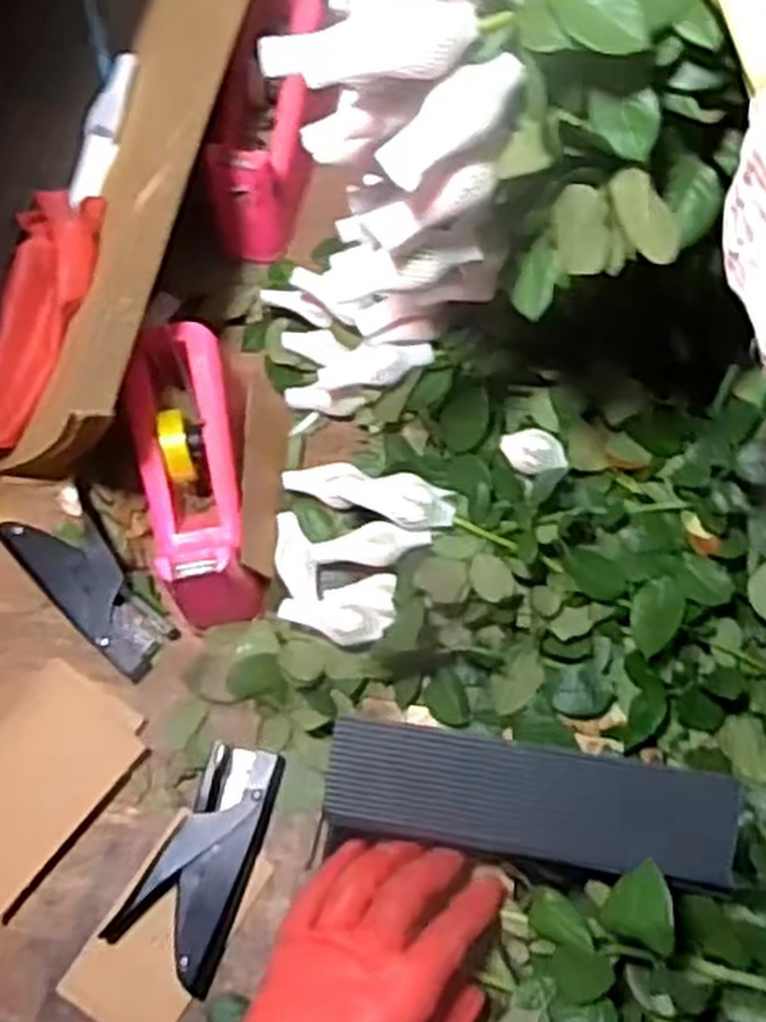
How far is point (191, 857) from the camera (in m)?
0.64
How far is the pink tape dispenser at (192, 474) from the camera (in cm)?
67.5
